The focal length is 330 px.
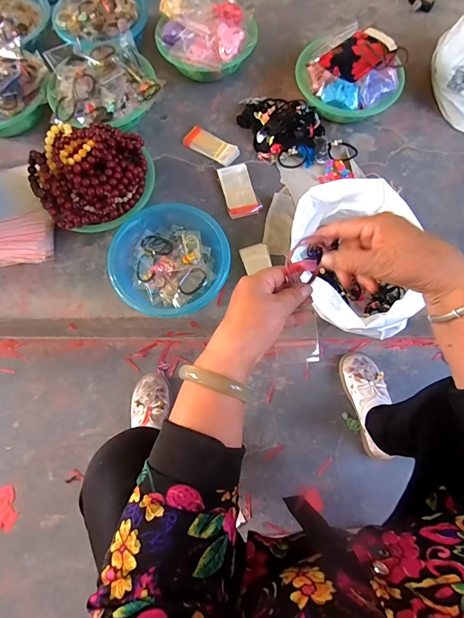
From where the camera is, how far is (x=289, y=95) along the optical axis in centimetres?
83.0

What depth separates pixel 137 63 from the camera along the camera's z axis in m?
0.764

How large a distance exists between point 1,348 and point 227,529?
81.6 centimetres

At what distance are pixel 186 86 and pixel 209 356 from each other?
32.57 inches

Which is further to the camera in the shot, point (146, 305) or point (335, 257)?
point (146, 305)

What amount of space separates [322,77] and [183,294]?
0.581 metres

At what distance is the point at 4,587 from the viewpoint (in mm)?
709

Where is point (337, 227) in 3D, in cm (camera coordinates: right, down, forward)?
(10.5, -8.1, 33.0)

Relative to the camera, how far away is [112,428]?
0.784 metres

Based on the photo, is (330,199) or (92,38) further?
(92,38)

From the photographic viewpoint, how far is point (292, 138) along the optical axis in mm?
739

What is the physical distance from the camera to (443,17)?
36.33 inches

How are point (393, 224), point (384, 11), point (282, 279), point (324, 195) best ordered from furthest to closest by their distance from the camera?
1. point (384, 11)
2. point (324, 195)
3. point (282, 279)
4. point (393, 224)

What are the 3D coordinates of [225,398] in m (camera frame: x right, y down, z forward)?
(-0.006, 0.077, 0.288)

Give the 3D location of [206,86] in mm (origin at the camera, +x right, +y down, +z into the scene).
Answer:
(-66, -569, 849)

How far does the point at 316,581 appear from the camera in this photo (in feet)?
0.821

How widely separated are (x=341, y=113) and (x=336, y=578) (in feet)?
2.720

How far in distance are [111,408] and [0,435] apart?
0.264 m

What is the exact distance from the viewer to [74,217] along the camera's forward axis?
2.069ft

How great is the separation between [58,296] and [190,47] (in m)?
0.639

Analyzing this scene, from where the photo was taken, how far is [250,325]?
0.298 m

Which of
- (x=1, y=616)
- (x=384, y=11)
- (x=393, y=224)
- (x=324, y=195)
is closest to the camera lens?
(x=393, y=224)

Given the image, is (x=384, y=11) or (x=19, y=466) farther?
(x=384, y=11)
